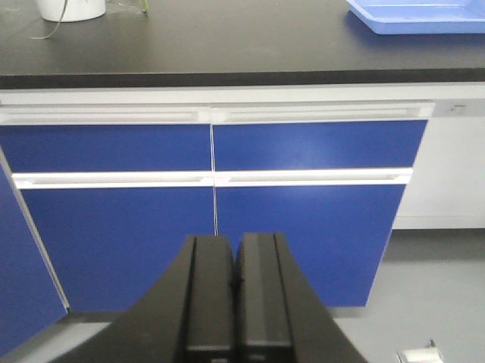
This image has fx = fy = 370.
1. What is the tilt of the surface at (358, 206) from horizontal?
89°
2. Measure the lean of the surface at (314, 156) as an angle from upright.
1°
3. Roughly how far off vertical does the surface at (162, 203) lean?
2°
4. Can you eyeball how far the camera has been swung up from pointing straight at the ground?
51°
